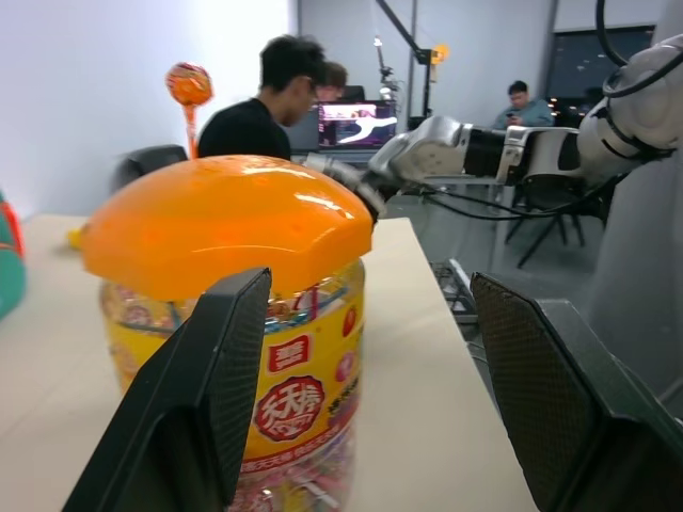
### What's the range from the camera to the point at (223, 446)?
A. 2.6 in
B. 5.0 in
A

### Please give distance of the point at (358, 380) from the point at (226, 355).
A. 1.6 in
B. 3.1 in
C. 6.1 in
C

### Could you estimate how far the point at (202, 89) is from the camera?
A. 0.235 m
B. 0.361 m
A

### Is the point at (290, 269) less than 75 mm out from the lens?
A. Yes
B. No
B

